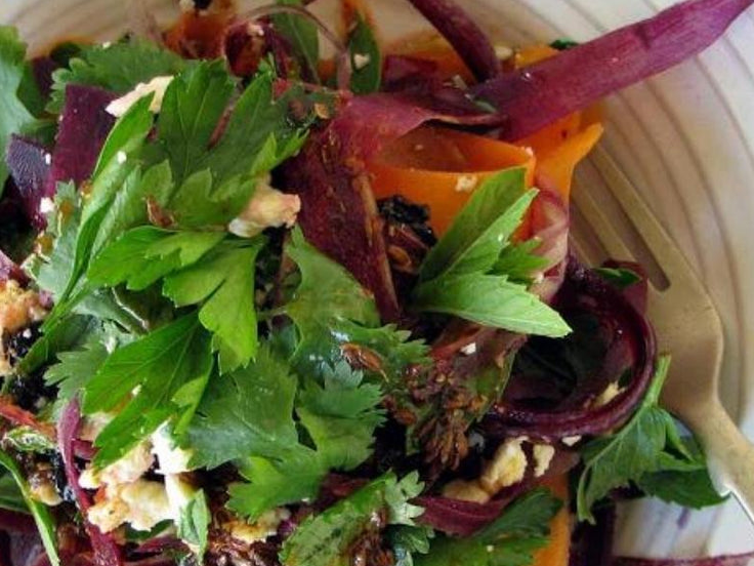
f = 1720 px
Input: Tell me how wide the cilantro leaf at <489, 265> is.
[1] 0.2 inches
[2] 0.6 inches
[3] 0.3 inches
[4] 1.1 inches
Output: 4
Input: how far is it the crumbled feta cheese at <3, 326> to the mint leaf at <646, 457>
[1] 9.2 inches
[2] 5.5 inches
Output: 2
Input: Let me know whether the mint leaf at <646, 457> exceeds 2 inches in width.
[1] No
[2] Yes
Output: 1
Input: I'm wondering how far the cilantro leaf at <489, 265> is from the fork tine at <647, 226>.
[1] 2.4 inches
[2] 1.3 inches
Output: 1
Input: Give me the depth of the mint leaf at <646, 457>.
[1] 14.8 inches
[2] 26.4 inches
Output: 1
